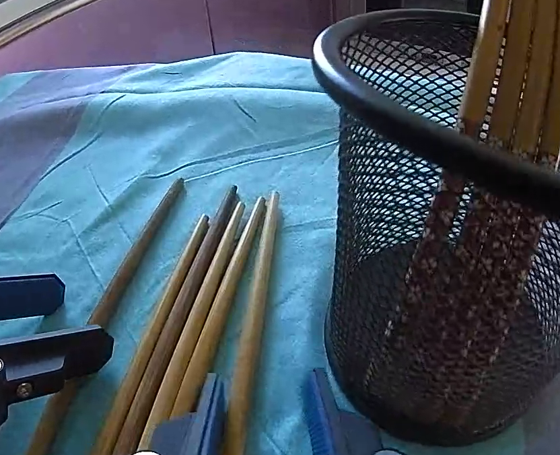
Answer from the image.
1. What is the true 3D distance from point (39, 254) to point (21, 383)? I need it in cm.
9.8 cm.
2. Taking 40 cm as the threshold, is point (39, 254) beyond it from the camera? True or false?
False.
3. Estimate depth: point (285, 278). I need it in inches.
6.1 in.
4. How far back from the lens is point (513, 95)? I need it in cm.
8.8 cm.
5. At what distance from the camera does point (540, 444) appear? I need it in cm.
9.9 cm.
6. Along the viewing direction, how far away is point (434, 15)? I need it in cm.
9.9 cm.
